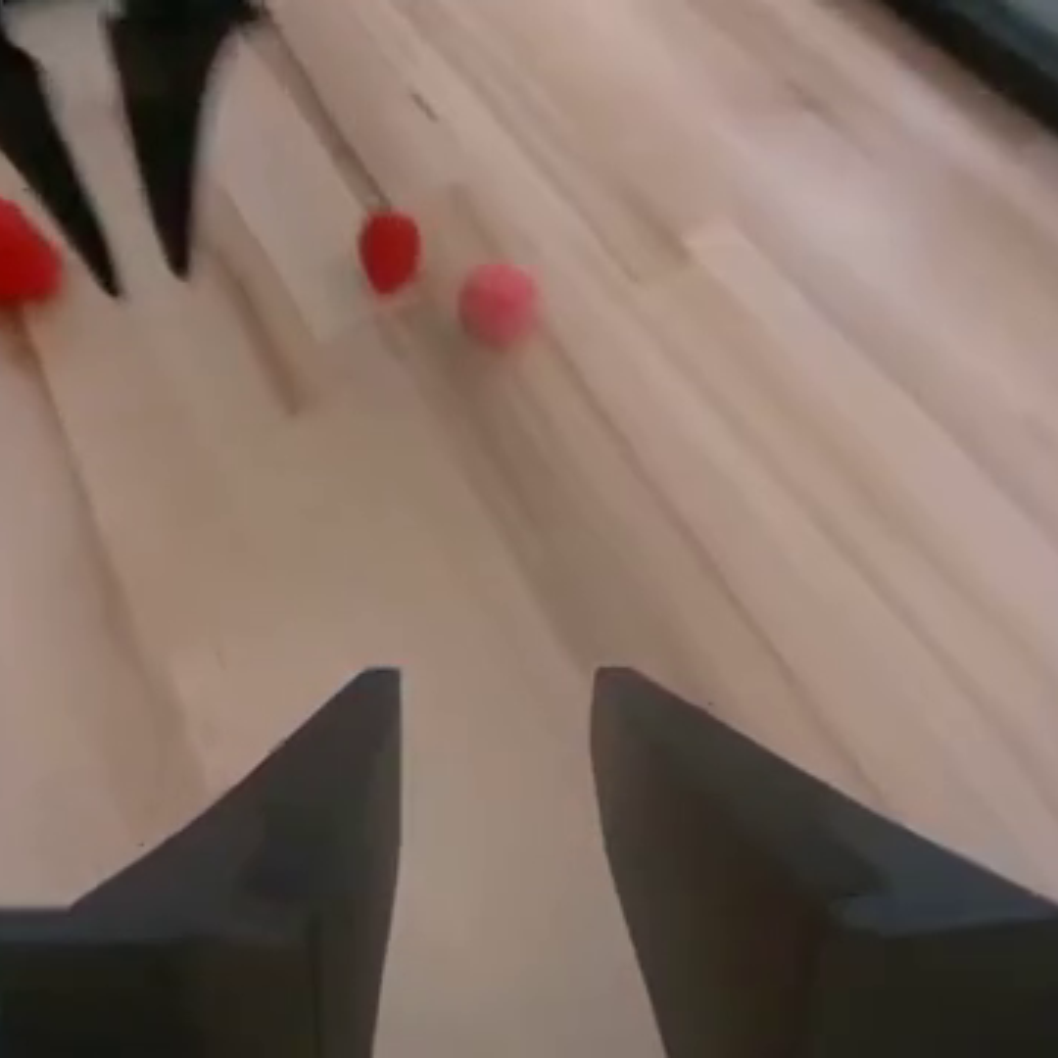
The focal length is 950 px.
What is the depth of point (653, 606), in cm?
27.7
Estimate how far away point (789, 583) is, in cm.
27.8
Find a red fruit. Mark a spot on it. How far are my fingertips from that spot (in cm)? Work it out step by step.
Where the fingertips would meet: pixel (510, 695), depth: about 10.9 cm
Red fruit: pixel (389, 233), depth: about 33.6 cm
Forward = object depth - fingertip depth = 33.6 - 10.9 = 22.7 cm
Right of the fingertips: about -2.1 cm
Down from the fingertips: about -12.5 cm
Distance = sqrt(forward^2 + right^2 + down^2) = sqrt(22.7^2 + (-2.1)^2 + (-12.5)^2) = 26.0 cm
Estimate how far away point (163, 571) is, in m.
0.295
